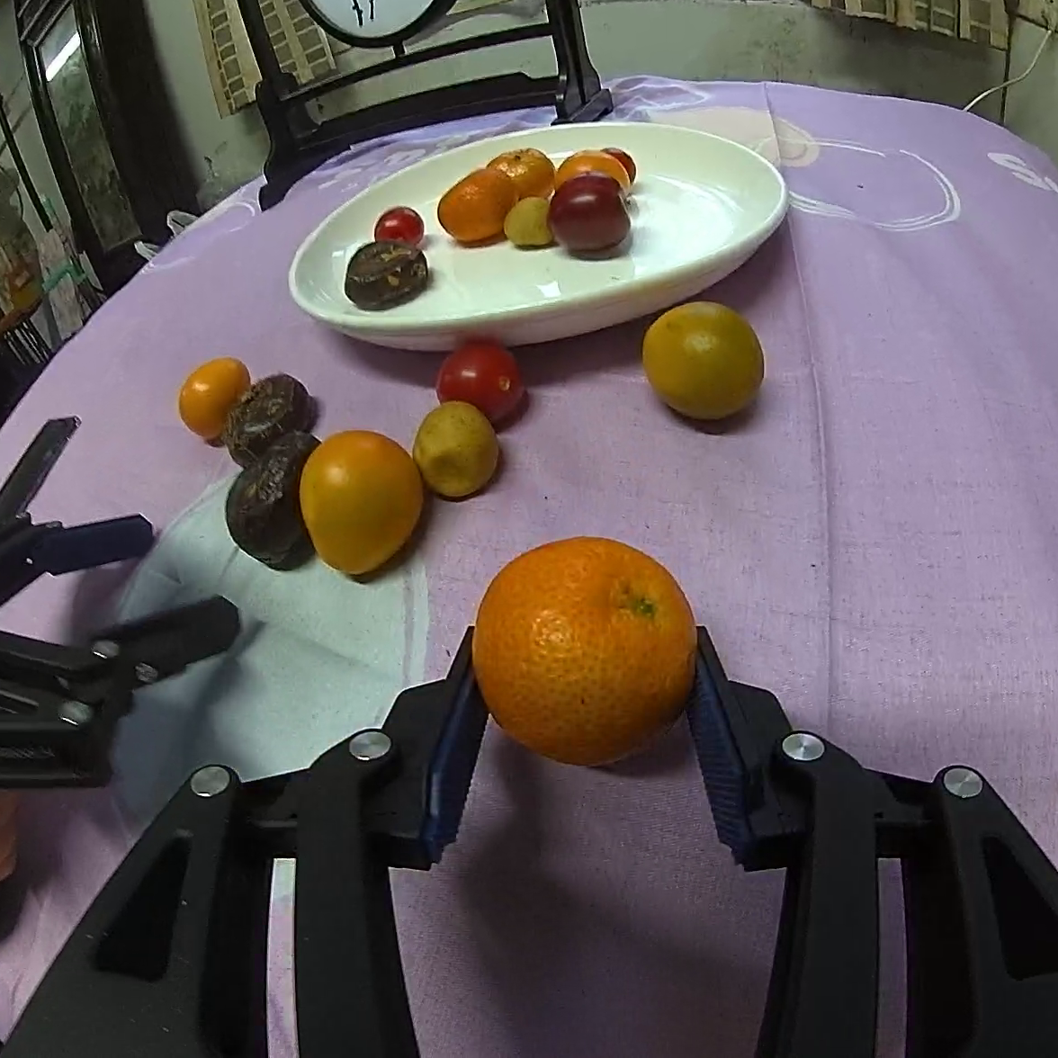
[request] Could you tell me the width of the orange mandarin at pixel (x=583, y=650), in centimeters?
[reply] 4.2 centimeters
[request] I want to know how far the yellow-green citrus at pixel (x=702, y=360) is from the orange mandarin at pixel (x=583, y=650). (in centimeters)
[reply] 10.2 centimeters
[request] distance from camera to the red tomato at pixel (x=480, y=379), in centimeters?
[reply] 17.5 centimeters
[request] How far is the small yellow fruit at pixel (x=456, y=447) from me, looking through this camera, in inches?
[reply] 6.3 inches
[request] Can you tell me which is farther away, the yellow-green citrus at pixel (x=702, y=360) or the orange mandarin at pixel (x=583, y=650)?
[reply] The yellow-green citrus
